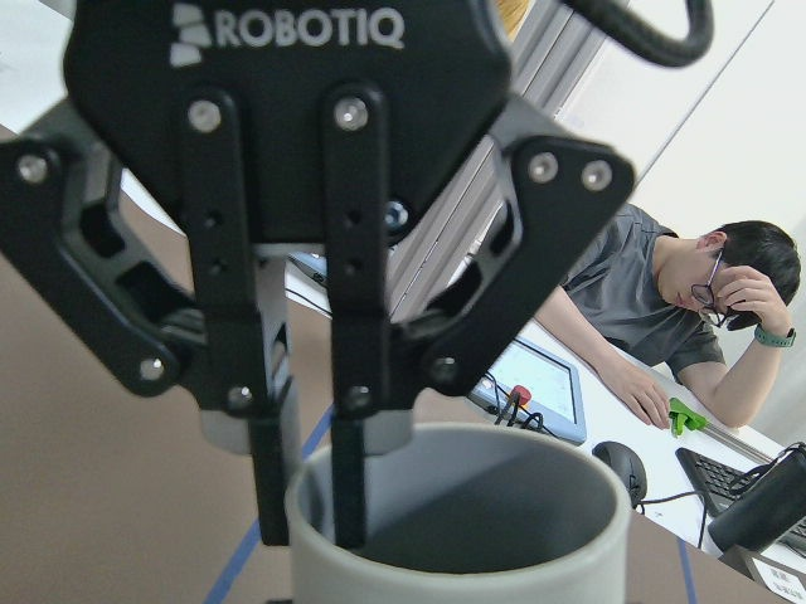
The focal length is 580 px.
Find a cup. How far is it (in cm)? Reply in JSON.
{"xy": [485, 515], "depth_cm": 17.3}
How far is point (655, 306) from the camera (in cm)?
129.8
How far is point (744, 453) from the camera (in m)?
1.188
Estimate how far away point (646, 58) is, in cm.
11.2
